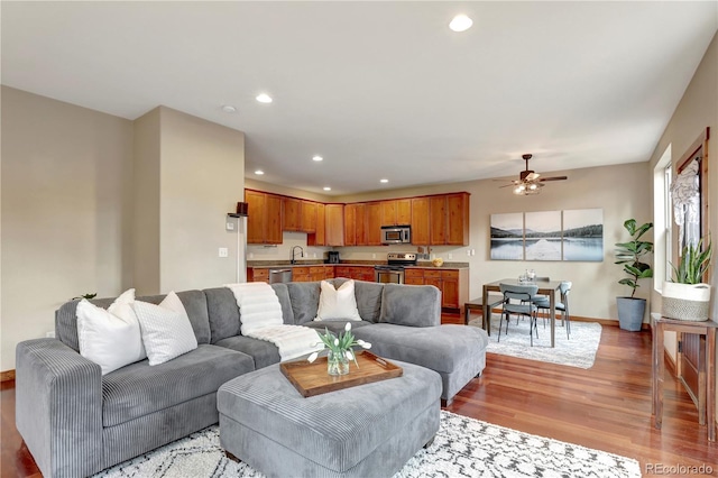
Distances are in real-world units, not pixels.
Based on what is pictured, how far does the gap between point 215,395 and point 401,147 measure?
3.82m

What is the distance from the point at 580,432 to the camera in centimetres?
238

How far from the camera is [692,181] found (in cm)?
290

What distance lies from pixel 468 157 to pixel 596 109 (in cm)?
199

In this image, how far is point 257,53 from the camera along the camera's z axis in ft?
8.64

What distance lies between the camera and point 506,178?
22.1 feet

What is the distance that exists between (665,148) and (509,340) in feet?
9.68

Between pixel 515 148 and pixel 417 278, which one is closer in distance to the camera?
pixel 515 148

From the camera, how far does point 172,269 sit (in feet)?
12.1

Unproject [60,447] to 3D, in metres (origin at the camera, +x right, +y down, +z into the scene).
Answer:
(-1.47, 1.02, 1.75)

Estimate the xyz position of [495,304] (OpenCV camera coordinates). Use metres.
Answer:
(1.86, 0.89, 4.86)

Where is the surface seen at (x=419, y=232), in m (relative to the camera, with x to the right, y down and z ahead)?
(1.28, -0.13, 7.62)

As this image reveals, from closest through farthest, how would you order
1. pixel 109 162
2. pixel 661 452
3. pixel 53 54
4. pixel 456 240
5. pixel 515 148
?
pixel 661 452 → pixel 53 54 → pixel 109 162 → pixel 515 148 → pixel 456 240

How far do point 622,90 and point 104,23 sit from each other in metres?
4.08

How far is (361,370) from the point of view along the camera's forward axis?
6.88ft

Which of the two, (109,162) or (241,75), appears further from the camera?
(109,162)

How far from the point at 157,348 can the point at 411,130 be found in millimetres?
3411

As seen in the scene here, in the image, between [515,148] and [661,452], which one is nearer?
[661,452]

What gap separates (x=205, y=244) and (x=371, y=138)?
7.85 feet

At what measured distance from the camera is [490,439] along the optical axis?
7.41ft

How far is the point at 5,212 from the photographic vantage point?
3230 millimetres

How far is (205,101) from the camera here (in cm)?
349

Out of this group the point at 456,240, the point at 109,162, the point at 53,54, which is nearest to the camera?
the point at 53,54
